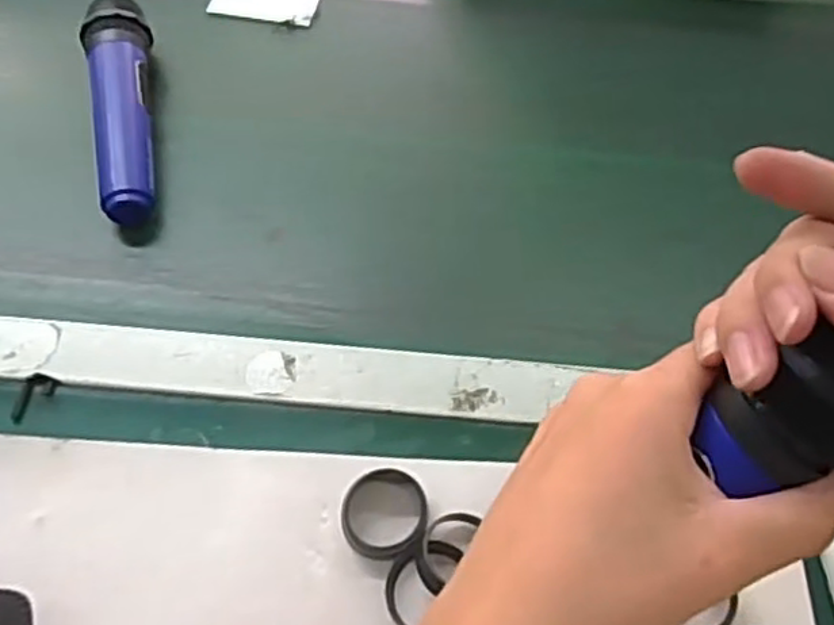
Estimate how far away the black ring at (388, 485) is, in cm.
40.8
